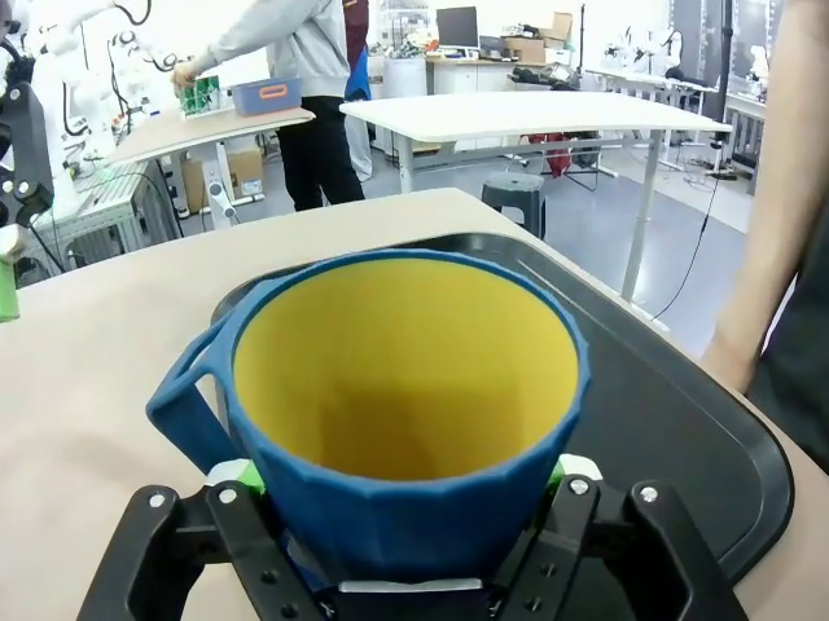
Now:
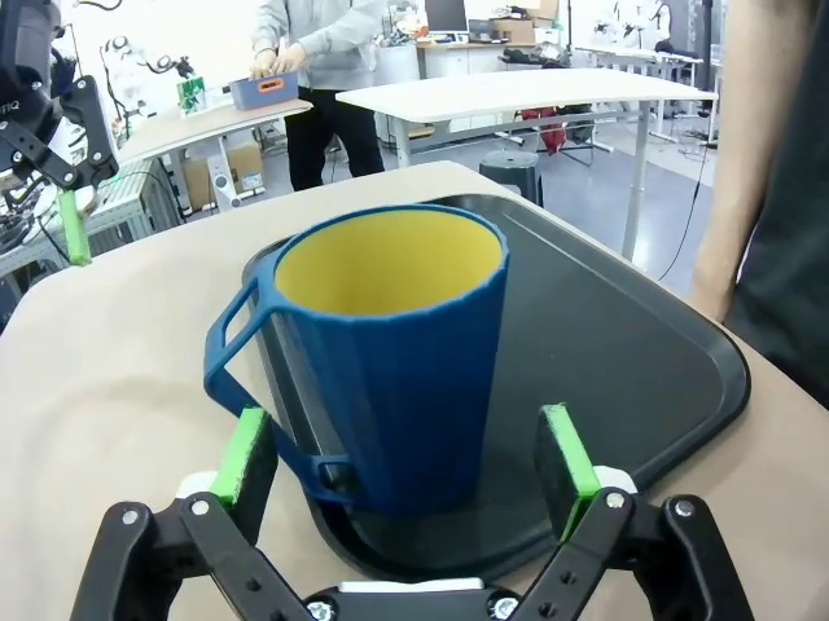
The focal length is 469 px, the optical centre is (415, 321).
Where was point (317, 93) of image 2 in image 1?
[322, 102]
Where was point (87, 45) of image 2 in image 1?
[95, 38]
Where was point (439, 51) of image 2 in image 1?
[448, 66]
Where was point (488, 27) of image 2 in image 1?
[500, 45]
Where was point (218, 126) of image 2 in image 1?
[215, 131]
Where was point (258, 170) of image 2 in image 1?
[258, 176]
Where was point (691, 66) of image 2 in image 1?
[699, 94]
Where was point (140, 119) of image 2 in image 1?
[142, 117]
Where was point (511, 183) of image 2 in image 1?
[514, 205]
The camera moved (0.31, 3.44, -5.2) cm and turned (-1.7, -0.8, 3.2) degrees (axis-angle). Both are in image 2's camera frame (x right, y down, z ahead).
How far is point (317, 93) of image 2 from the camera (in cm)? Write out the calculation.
Match in image 1: (322, 102)
Lens distortion: too large to triangulate
Estimated depth ≈ 148.4 cm
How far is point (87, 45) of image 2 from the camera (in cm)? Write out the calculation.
Match in image 1: (95, 38)
Lens distortion: too large to triangulate
Estimated depth ≈ 237.2 cm
